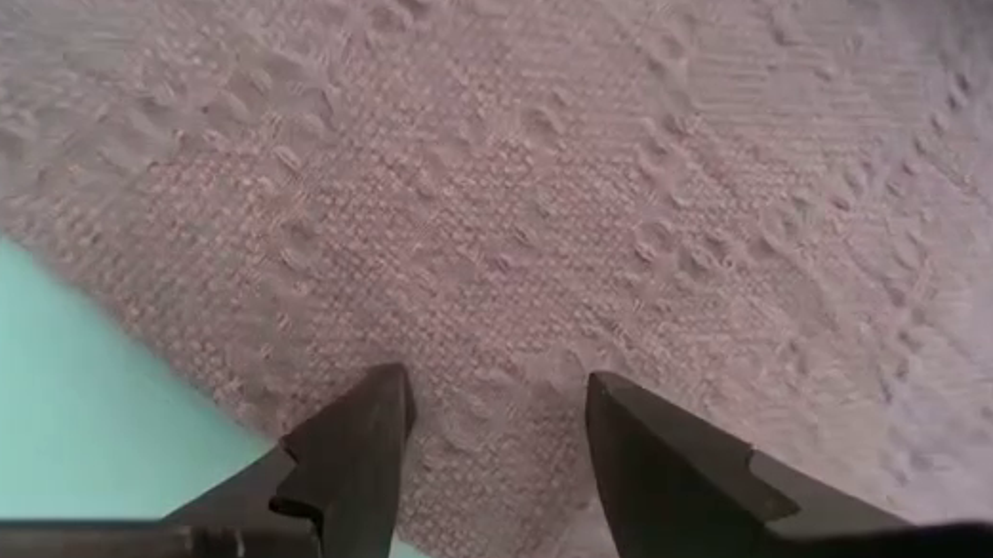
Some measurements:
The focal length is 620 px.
To line the gripper up with the cloth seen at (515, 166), it should move 6 millimetres right and 37 millimetres up.
